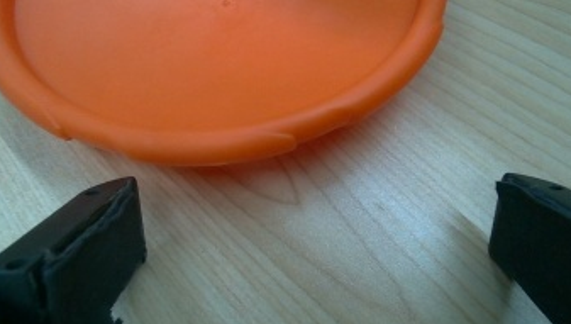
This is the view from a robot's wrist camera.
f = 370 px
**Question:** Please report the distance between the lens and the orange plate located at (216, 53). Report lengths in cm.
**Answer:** 10.8

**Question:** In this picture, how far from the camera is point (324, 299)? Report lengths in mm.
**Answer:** 92

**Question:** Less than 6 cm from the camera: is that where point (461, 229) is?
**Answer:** no

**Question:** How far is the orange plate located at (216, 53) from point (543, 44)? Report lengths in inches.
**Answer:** 4.5

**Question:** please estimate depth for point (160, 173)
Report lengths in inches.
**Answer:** 4.3

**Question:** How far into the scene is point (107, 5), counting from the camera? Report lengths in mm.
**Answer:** 114

